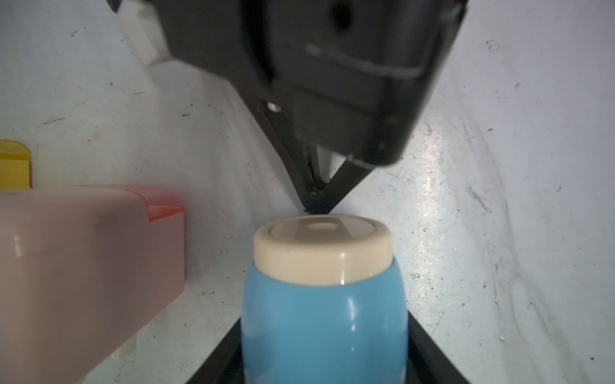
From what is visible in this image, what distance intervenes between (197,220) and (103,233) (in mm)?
51

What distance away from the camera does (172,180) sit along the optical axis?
131 mm

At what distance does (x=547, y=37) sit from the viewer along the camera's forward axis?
0.123m

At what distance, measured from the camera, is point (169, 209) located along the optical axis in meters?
0.121

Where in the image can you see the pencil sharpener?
[324, 309]

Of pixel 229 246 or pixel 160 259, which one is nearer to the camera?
pixel 160 259

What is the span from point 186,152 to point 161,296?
76 millimetres

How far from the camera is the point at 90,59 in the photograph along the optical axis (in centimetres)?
12.4

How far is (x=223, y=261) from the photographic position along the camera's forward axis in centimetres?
13.6

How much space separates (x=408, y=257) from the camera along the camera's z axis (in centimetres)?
13.5

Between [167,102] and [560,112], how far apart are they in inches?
9.14

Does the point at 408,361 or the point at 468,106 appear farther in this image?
the point at 468,106

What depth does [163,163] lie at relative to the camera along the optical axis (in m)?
0.130

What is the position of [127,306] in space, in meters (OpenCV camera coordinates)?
(-0.082, 0.047, 0.094)

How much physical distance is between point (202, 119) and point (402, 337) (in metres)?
0.138

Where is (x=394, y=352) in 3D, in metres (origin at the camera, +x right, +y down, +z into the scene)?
(0.023, 0.042, 0.060)

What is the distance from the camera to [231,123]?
12.7 centimetres
